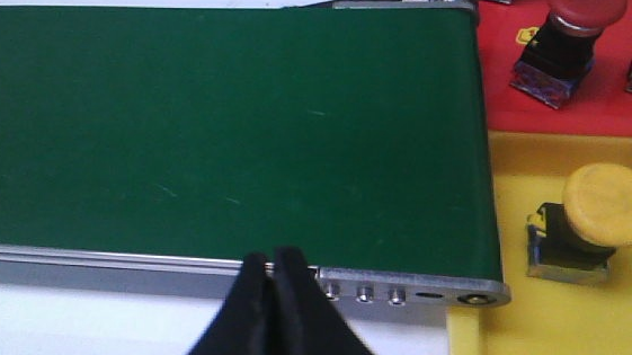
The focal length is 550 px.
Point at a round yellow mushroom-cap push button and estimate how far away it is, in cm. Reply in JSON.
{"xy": [598, 191], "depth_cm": 23.7}
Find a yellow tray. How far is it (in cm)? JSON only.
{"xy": [558, 328], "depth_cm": 28.4}
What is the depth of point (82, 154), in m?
0.282
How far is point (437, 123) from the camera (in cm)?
27.0
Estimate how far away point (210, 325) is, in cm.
8.6
